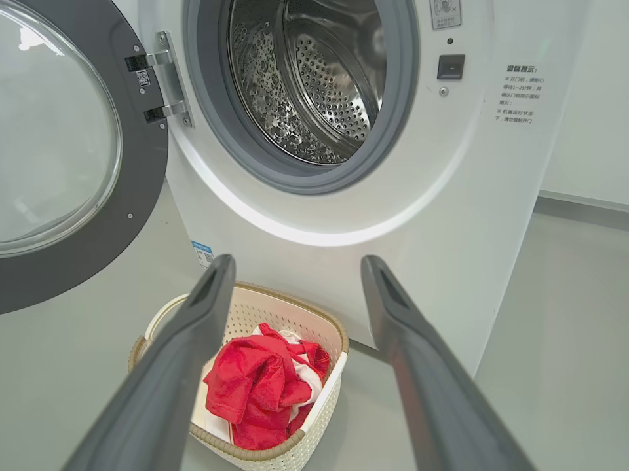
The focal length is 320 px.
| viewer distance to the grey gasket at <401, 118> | 371 mm. |
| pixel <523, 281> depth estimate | 743 mm. |
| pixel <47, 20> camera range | 352 mm. |
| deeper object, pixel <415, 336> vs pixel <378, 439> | Pixel <378, 439>. |
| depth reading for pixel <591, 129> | 781 mm. |
